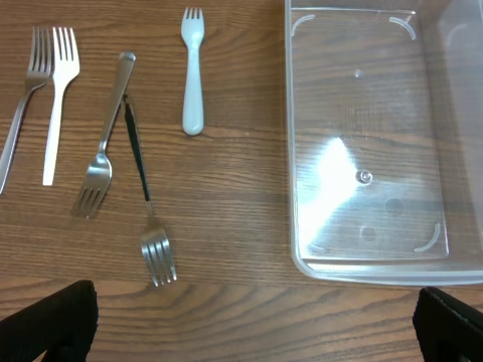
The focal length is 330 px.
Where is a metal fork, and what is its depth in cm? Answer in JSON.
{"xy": [97, 182], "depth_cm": 32.5}
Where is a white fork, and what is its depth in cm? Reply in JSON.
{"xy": [67, 60], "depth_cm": 35.4}
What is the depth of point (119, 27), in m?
0.370
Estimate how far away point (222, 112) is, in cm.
35.0
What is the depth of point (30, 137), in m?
0.334
